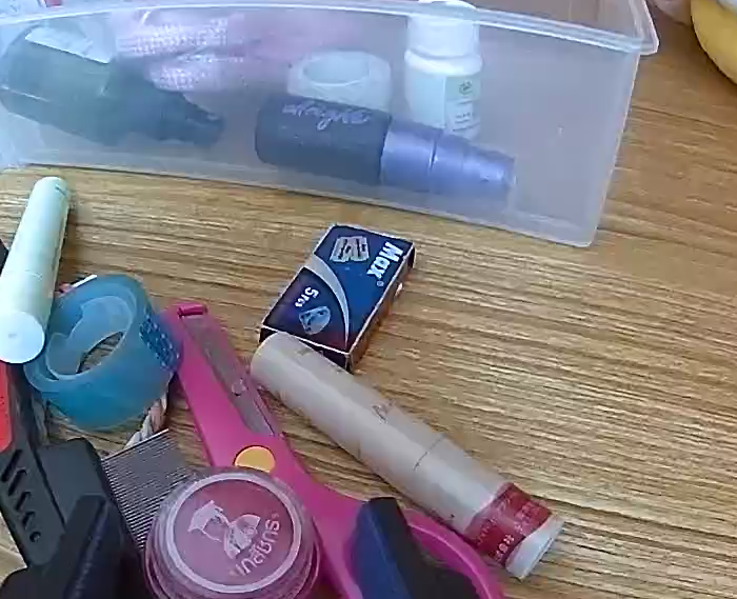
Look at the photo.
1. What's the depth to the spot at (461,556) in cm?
About 12.4 centimetres.
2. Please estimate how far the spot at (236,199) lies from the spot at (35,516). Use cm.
About 13.9 centimetres.
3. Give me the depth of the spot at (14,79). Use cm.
About 21.6 centimetres.
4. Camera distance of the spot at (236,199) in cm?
About 22.9 centimetres.
